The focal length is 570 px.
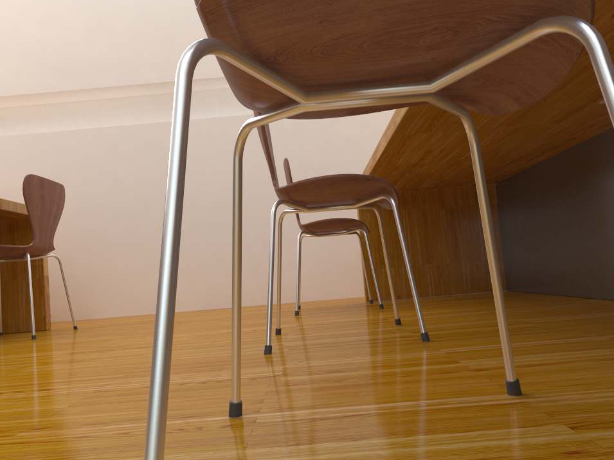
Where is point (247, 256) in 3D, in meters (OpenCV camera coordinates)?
(-0.37, 0.17, 3.55)

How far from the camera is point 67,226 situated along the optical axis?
3577 millimetres

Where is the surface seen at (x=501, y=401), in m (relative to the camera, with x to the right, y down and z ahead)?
(0.24, 0.21, 0.70)

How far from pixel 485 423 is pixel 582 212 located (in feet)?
5.56

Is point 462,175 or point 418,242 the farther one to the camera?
point 418,242

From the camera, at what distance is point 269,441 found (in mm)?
612

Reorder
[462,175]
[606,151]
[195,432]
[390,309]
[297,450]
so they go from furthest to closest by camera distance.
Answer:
[462,175] > [390,309] > [606,151] > [195,432] > [297,450]

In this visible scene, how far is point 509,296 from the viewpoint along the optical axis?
8.29ft

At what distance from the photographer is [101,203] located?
359 cm

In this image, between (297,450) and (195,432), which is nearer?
(297,450)

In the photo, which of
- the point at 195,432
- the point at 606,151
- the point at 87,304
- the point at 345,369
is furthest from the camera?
the point at 87,304

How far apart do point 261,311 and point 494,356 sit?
78.0 inches

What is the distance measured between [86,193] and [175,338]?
82.7 inches

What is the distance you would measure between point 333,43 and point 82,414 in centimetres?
65

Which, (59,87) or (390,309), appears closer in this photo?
(390,309)

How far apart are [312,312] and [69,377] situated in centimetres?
144

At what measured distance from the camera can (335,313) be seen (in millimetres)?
2339

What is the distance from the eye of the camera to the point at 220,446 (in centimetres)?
60

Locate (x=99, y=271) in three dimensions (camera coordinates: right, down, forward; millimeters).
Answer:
(-1298, 260, 3554)

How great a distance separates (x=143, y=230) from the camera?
141 inches

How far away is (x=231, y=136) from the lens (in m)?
3.61

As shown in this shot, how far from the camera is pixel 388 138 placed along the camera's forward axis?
175 centimetres

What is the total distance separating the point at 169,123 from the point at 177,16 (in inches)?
27.6
